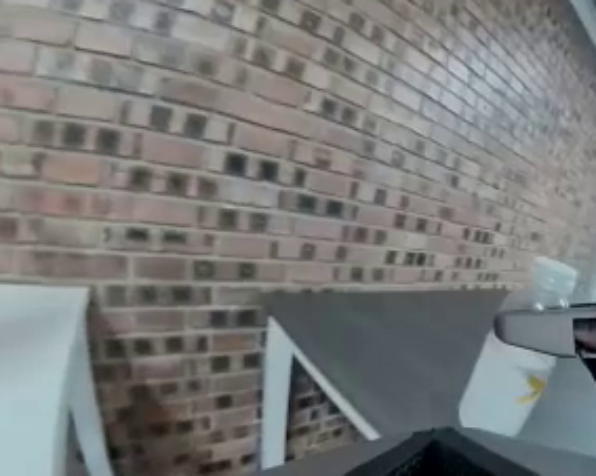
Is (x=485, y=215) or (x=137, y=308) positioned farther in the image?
(x=485, y=215)

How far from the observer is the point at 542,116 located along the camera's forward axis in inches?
44.80

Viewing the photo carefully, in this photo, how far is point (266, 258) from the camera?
80.7cm

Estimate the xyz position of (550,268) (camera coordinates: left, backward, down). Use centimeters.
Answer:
(-19.3, -19.2, 2.3)

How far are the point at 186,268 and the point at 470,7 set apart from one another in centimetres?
116.4

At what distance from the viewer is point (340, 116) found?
0.79m

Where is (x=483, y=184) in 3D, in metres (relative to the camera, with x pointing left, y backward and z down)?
(-0.693, -1.067, -0.222)

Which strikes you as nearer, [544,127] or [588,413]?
[588,413]

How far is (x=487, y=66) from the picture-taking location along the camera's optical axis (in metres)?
0.94

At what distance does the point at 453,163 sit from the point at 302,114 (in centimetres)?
56.3

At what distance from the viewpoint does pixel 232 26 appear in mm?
643

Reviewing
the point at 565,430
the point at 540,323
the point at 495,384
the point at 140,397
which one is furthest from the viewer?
the point at 140,397

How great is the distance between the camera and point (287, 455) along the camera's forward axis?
3.170 feet

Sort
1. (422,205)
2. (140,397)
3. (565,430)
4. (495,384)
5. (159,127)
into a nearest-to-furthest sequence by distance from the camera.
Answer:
(495,384) → (565,430) → (159,127) → (140,397) → (422,205)

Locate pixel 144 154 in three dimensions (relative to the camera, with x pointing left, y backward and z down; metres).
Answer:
(0.311, -0.652, -0.163)

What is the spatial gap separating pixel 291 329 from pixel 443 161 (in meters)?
0.73

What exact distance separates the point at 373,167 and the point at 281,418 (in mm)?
750

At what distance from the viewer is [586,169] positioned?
1.47 metres

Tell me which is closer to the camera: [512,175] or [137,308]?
[137,308]

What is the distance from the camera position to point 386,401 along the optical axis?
430mm

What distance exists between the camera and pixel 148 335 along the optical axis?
731 millimetres

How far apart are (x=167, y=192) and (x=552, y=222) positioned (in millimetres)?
1826

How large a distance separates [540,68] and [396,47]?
866mm
